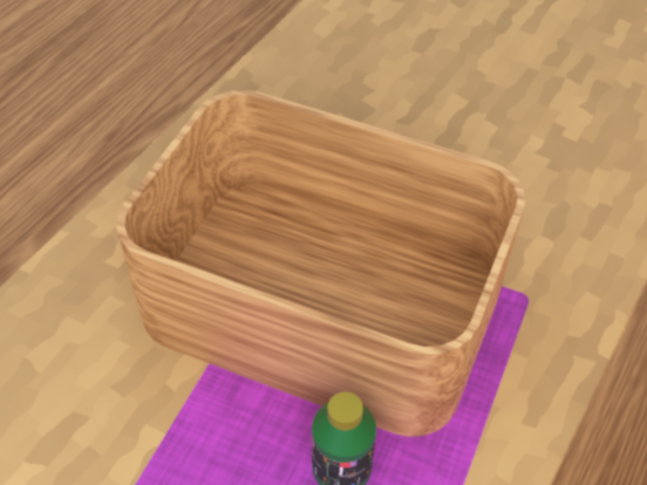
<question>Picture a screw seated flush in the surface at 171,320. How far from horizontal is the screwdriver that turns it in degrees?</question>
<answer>0</answer>
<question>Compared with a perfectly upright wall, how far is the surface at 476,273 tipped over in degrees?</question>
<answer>90</answer>
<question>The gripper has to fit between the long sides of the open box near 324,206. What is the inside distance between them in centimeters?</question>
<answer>23.2</answer>
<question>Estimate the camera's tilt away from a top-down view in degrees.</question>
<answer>40</answer>
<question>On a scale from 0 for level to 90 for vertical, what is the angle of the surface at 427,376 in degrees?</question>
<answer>90</answer>
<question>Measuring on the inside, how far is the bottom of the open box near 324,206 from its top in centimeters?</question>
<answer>14.2</answer>
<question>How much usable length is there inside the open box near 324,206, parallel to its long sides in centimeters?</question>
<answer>33.9</answer>
